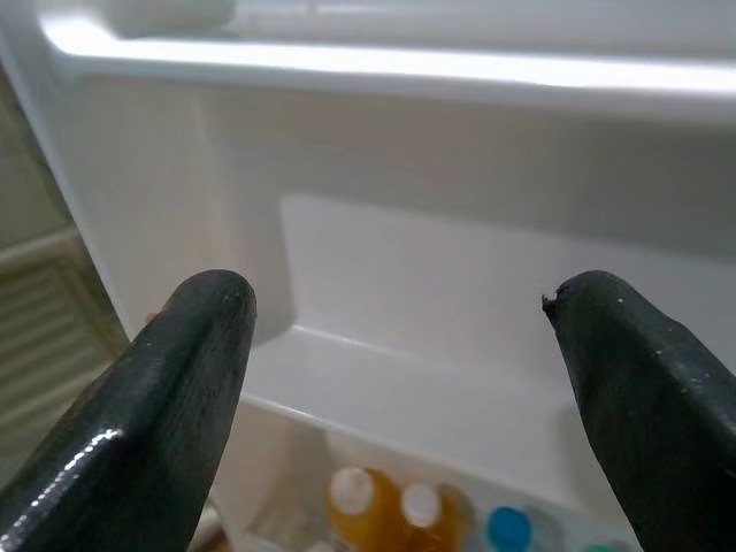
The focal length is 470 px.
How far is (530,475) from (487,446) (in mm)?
25

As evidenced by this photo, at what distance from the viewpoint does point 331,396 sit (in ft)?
0.934

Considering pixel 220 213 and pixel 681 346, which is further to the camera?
pixel 220 213

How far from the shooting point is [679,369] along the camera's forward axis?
6.5 centimetres

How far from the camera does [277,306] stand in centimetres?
31.2

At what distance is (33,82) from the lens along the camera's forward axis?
183 millimetres

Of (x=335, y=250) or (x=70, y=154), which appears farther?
(x=335, y=250)

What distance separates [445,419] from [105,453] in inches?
9.17

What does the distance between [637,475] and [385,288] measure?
0.199 metres

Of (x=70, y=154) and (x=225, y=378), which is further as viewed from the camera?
(x=70, y=154)

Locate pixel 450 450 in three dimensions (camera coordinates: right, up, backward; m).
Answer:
(0.045, -0.096, -0.252)

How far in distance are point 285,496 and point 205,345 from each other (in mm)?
416

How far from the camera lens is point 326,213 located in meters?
0.255

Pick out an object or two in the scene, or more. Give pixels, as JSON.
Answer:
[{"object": "blue-capped bottle", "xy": [506, 528]}]

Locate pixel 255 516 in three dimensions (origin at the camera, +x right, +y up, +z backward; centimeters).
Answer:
(-10.0, -22.0, -41.9)

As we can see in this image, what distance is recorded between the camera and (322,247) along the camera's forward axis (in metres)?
0.271

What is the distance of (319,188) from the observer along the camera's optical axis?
0.246 m

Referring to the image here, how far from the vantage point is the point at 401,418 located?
27.0 centimetres
